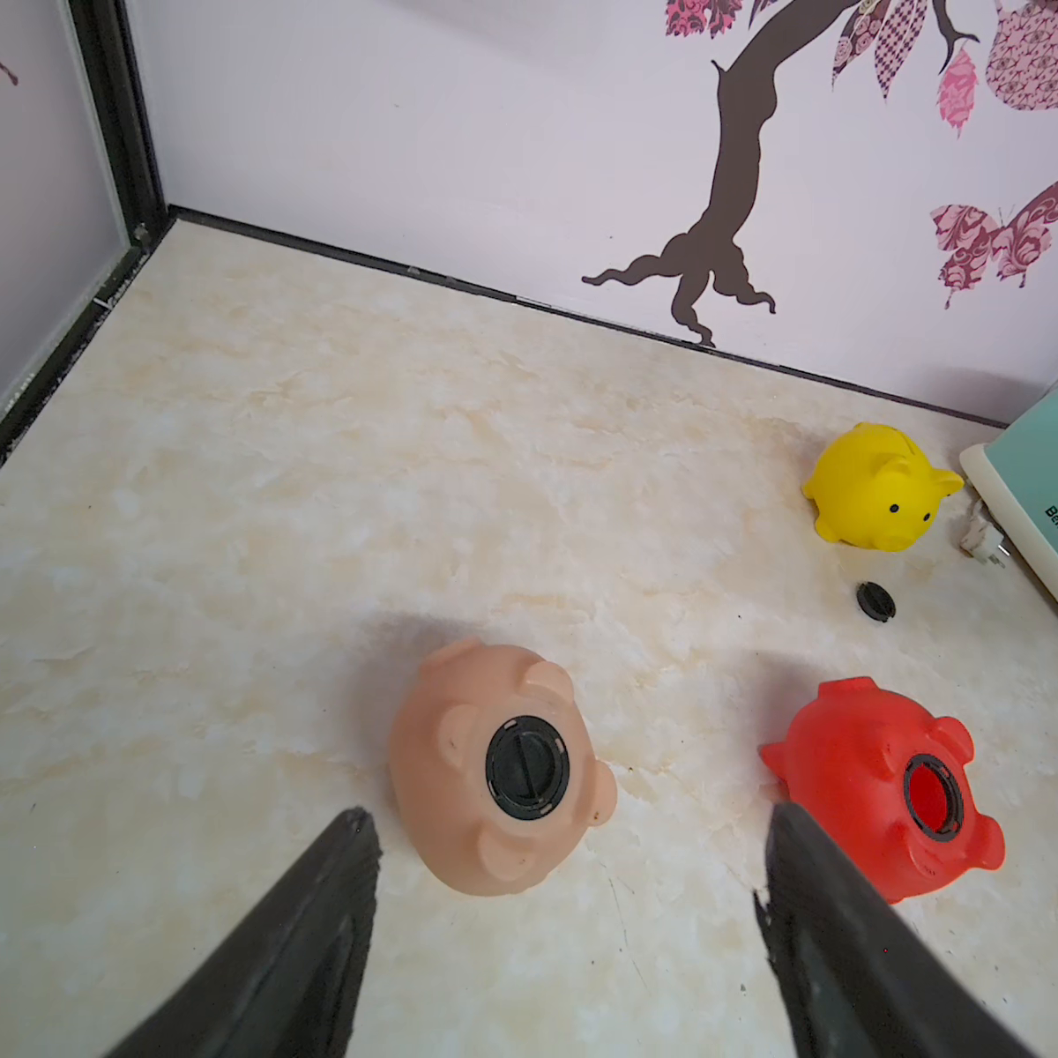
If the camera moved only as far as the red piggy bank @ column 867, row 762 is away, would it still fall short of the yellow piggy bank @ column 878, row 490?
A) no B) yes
B) yes
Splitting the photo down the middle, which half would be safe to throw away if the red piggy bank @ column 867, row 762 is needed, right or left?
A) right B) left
B) left
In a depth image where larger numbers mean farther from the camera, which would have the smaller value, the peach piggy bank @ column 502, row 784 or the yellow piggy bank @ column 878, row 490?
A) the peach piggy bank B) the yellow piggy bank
A) the peach piggy bank
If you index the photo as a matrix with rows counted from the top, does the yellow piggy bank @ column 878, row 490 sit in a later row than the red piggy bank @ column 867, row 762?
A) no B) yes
A) no
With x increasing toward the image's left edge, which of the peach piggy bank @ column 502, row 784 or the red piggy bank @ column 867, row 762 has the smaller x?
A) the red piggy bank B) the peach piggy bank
A) the red piggy bank
